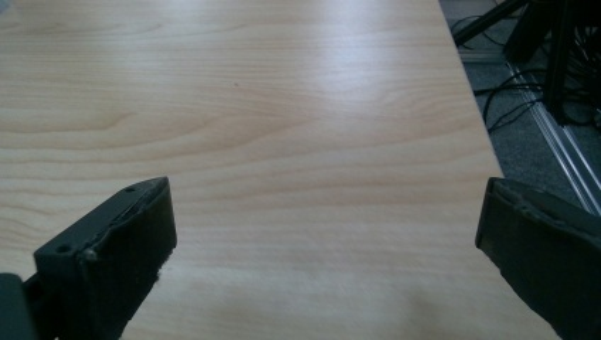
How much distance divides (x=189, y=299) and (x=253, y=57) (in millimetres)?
155

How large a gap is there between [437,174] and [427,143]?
2.0 cm

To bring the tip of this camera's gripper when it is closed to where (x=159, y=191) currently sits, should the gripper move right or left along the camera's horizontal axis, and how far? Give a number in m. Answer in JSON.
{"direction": "left", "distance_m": 0.046}

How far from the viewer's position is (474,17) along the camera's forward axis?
4.655 feet

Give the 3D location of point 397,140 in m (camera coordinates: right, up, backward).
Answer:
(0.051, 0.015, -0.161)

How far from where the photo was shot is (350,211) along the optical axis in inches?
5.44

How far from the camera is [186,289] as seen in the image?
0.396 ft

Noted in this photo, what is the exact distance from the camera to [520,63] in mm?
1233

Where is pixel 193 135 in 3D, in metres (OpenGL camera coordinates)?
(-0.058, 0.019, -0.168)

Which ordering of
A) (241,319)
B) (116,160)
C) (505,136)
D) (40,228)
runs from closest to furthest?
(241,319) < (40,228) < (116,160) < (505,136)

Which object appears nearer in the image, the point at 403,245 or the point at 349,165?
the point at 403,245

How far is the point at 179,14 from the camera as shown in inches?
9.66

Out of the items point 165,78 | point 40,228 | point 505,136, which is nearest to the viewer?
point 40,228

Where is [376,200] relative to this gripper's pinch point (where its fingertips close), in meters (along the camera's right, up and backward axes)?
(0.026, -0.008, -0.029)

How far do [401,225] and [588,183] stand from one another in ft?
3.70

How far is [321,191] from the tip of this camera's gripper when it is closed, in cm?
3.3

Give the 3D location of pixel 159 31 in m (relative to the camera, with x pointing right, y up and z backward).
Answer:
(-0.106, 0.104, -0.231)

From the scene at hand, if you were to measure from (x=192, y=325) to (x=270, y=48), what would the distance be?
17.5 cm

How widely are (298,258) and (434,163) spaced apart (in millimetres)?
82

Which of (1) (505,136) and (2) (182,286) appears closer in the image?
(2) (182,286)

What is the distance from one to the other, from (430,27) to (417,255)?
0.18 m

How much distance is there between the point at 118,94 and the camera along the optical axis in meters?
0.19

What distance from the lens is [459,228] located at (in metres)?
0.13

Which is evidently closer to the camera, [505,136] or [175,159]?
[175,159]

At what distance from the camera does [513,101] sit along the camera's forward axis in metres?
1.12

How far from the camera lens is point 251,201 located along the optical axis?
0.14 meters

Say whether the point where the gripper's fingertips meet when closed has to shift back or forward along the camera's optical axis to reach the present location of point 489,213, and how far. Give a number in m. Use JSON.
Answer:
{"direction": "back", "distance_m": 0.031}
